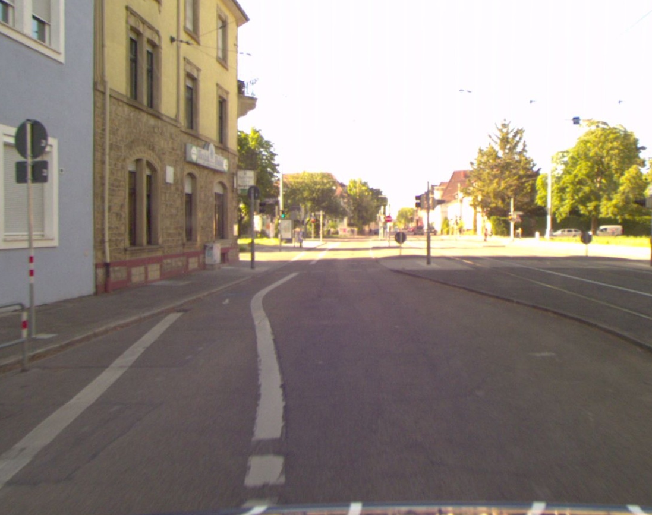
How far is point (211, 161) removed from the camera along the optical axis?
2065 centimetres

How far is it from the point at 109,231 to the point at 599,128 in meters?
56.6

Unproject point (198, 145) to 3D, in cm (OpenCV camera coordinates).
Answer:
(-464, -417, 2010)

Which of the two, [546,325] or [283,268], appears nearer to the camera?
[546,325]

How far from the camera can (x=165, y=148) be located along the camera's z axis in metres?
16.9

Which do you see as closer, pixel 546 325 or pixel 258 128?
pixel 546 325

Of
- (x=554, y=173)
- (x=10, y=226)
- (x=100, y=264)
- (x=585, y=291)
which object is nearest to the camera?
(x=10, y=226)

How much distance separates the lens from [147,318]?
10.9m

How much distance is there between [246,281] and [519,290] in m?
8.91

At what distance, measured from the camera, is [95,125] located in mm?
13137

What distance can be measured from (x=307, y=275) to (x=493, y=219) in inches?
2446

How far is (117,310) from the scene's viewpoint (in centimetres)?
1162

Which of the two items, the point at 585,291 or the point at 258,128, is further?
the point at 258,128

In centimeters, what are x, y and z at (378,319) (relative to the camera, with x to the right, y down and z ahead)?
(98, 112, 992)

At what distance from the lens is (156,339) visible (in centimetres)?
900

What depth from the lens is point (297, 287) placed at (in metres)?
15.7

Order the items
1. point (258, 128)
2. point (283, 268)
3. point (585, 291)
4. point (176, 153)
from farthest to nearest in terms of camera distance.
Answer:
point (258, 128) > point (283, 268) > point (176, 153) > point (585, 291)

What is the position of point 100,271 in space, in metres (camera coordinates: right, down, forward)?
(-5.40, 0.31, 13.45)

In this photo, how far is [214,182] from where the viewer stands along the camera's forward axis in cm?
2188

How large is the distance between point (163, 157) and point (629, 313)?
13396mm

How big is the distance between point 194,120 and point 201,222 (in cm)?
379

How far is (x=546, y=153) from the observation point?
55852 millimetres

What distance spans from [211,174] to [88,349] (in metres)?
13.7
